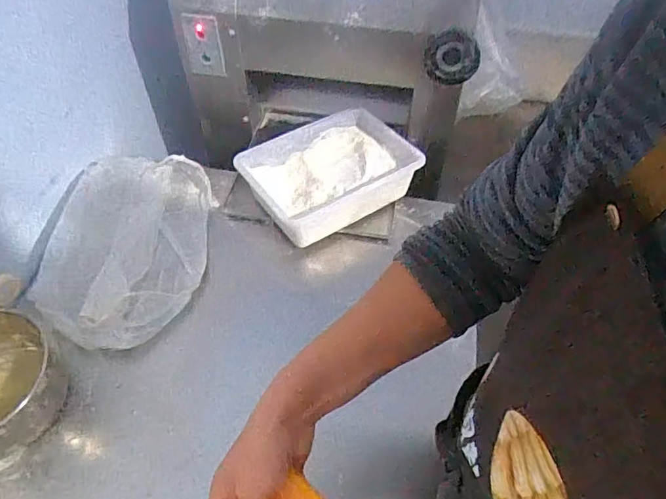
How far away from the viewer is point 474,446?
0.393 meters

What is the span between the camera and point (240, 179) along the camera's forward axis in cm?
103.4

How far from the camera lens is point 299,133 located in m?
1.025

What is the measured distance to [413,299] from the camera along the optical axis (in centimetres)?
45.8

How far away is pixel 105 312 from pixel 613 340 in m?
0.774

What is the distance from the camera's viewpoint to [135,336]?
82.6cm

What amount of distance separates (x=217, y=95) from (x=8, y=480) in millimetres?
794

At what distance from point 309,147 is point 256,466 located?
74.8 centimetres

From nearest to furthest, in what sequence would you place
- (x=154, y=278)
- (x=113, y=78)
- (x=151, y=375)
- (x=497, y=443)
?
(x=497, y=443) < (x=151, y=375) < (x=154, y=278) < (x=113, y=78)

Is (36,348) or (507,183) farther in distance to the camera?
(36,348)

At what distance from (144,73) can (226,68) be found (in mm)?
168

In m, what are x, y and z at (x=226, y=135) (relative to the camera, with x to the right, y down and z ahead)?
(-0.259, -0.278, 1.200)

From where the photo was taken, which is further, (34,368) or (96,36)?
(96,36)

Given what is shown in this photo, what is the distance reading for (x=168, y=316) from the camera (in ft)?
2.798

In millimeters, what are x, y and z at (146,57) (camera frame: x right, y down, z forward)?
(-373, -383, 988)

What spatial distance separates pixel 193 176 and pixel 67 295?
0.348 m

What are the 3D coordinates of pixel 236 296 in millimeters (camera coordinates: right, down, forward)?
(-178, 88, 912)

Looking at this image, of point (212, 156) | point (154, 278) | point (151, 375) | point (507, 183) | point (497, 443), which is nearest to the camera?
point (497, 443)

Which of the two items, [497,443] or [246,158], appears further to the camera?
[246,158]

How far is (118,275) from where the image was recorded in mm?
872

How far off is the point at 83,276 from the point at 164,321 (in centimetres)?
15.6

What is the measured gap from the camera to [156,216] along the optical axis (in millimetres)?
972

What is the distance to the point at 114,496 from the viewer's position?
2.346 ft
